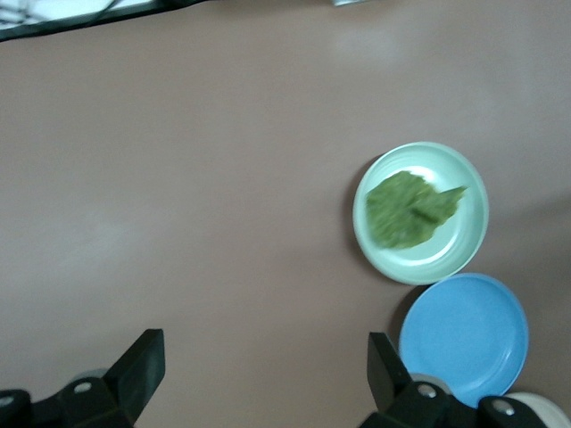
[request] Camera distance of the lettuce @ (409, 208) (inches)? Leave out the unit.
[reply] 19.7
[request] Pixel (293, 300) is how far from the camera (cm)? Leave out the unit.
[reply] 50.5
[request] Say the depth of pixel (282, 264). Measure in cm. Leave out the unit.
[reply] 50.2
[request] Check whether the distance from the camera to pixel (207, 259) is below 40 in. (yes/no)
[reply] Yes.
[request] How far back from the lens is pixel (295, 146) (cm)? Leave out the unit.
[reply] 50.4
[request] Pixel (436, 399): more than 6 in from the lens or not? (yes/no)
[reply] No.
